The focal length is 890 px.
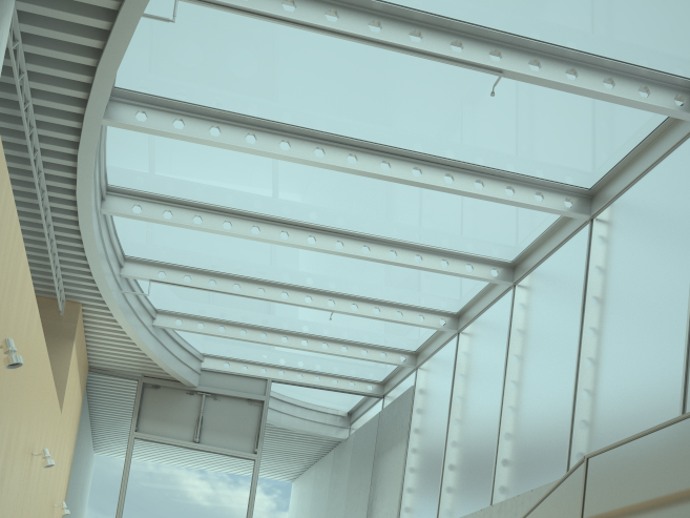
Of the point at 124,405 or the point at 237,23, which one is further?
the point at 124,405

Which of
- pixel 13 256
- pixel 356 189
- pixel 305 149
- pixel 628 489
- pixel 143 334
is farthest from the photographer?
pixel 143 334

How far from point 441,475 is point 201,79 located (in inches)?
223

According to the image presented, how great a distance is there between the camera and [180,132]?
27.0 feet

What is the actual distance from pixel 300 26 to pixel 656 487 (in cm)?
427

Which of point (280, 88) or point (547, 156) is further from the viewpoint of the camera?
point (547, 156)

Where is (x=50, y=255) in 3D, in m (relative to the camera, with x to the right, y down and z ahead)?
(-2.98, -0.01, 9.60)

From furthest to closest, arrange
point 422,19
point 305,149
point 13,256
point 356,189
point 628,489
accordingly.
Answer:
point 356,189, point 305,149, point 422,19, point 13,256, point 628,489

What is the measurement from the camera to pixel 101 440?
1364 cm

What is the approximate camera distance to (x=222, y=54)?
7.60 meters

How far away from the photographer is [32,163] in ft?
25.9

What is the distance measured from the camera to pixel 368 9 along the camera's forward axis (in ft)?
23.0

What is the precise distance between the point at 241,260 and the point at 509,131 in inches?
157

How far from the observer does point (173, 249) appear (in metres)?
10.9

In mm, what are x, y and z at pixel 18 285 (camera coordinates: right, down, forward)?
(-2289, 189, 6575)

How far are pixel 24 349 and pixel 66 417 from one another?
14.9 ft

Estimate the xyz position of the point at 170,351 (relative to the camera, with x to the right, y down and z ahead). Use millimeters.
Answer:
(-2572, 1315, 13491)

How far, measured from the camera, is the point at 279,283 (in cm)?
1159

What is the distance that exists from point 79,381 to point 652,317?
8.21 metres

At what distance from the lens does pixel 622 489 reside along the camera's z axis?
397cm

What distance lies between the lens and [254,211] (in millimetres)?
9923

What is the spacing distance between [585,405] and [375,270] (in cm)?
370

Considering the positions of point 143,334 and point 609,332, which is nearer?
point 609,332
